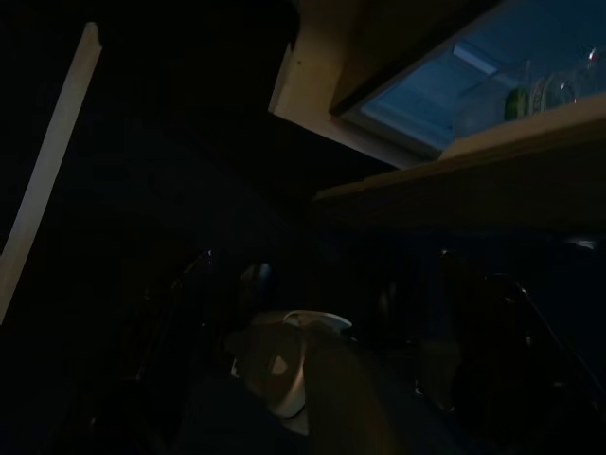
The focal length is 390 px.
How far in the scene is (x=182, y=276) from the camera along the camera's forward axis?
0.293 ft

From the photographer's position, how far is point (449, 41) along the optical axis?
342mm

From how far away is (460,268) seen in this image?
99mm

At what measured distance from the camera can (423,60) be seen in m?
0.387

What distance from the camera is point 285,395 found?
0.299 meters

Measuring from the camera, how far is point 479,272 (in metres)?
0.094

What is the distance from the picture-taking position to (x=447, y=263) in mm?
106

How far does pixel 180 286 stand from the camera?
86 millimetres
